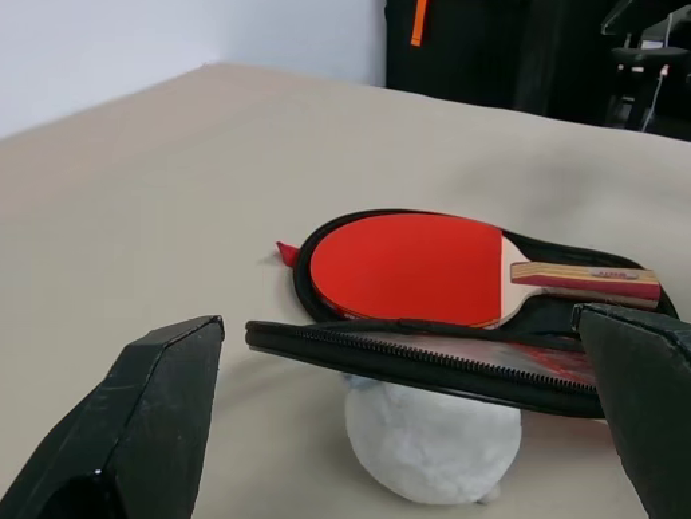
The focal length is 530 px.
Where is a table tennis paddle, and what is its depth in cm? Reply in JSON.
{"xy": [469, 275], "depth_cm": 38.5}
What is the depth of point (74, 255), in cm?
41.6
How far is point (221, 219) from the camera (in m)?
0.462
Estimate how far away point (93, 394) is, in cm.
6.9
